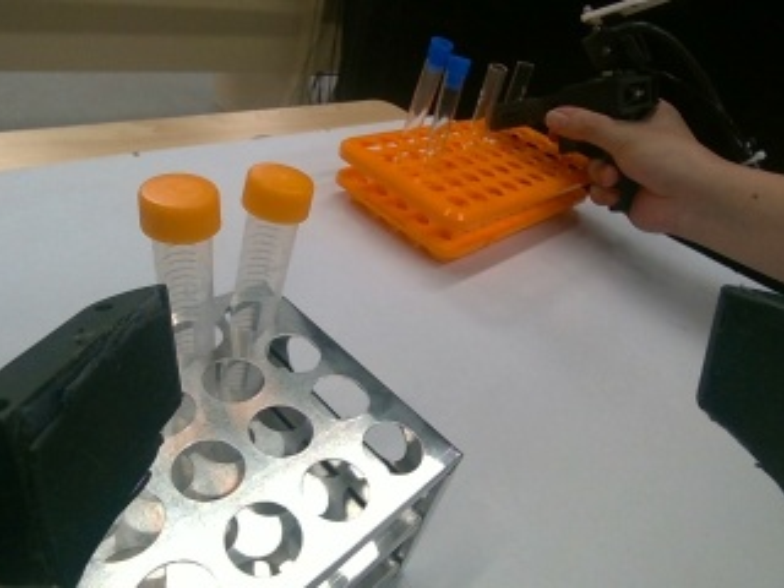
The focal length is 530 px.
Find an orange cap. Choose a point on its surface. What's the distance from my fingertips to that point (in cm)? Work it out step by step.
Where the fingertips would meet: pixel (428, 303), depth: about 11.2 cm
Orange cap: pixel (177, 197), depth: about 13.9 cm
Ahead = object depth - fingertip depth = 13.9 - 11.2 = 2.7 cm
Right of the fingertips: about -6.3 cm
Down from the fingertips: about -2.7 cm
Straight-line distance = sqrt(ahead^2 + right^2 + down^2) = sqrt(2.7^2 + (-6.3)^2 + (-2.7)^2) = 7.4 cm
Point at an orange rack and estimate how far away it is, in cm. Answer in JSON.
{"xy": [456, 197], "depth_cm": 37.5}
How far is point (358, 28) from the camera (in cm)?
144.4
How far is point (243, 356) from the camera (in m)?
0.174
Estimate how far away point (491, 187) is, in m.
0.404
